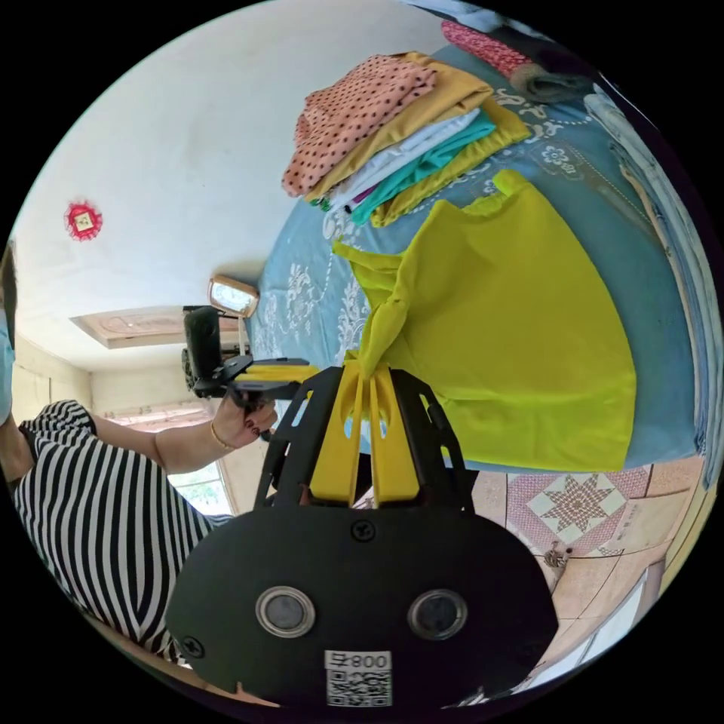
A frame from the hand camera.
Operator: Between point (x=410, y=196) and point (x=267, y=208), how far is it, in inches? Roughly is fine. Don't use digits.
Robot: Thirty-nine inches
Operator: what is distance of point (x=220, y=483) to the camera
(Unit: inches) Roughly is fine. Don't use digits.
Robot: One hundred fifty-one inches
Operator: Seen from the camera, which is farther off, point (x=232, y=286) or point (x=292, y=348)?
Robot: Point (x=232, y=286)
Operator: What's farther from the viewpoint: point (x=410, y=196) or point (x=221, y=283)?
Robot: Point (x=221, y=283)
